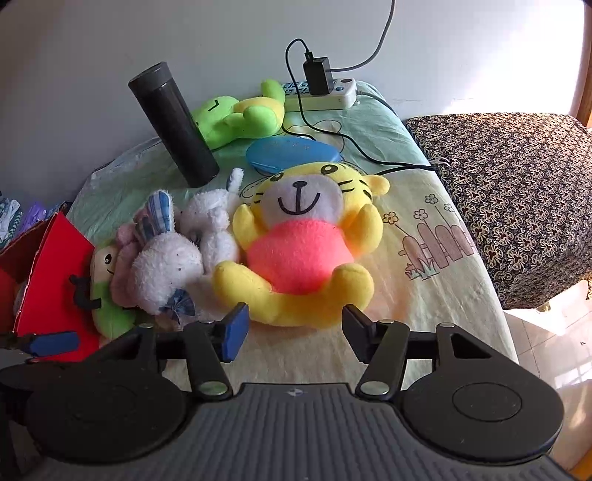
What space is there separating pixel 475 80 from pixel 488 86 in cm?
5.5

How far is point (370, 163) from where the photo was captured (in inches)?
14.17

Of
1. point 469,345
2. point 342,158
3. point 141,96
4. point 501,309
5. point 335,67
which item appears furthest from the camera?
point 335,67

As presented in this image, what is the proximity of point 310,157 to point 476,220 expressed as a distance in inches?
12.28

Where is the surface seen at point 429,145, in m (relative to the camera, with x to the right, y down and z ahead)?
(0.298, -0.213, 0.546)

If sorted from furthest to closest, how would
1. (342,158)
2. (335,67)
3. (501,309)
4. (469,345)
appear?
1. (335,67)
2. (342,158)
3. (501,309)
4. (469,345)

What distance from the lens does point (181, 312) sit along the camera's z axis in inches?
8.63

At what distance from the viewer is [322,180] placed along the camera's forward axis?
0.25 meters

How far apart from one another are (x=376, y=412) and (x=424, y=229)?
10.50 inches

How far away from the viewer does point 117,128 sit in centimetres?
55.3

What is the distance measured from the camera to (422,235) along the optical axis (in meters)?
0.28

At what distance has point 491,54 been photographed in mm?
456

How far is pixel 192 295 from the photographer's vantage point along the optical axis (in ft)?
0.72

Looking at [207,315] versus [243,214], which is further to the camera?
[243,214]

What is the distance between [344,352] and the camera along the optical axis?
22.3 cm

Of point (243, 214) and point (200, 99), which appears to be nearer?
point (243, 214)

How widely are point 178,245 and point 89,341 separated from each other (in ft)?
0.69

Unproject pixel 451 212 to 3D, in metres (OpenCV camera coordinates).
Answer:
(0.181, -0.033, 0.284)

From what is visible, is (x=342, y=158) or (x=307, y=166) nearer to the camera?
(x=307, y=166)

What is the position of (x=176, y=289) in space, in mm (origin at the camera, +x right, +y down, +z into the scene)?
(-101, 42, 215)

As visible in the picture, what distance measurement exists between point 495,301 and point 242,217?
0.855 feet

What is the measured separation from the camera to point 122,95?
19.31 inches

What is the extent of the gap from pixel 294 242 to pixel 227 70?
0.49 meters
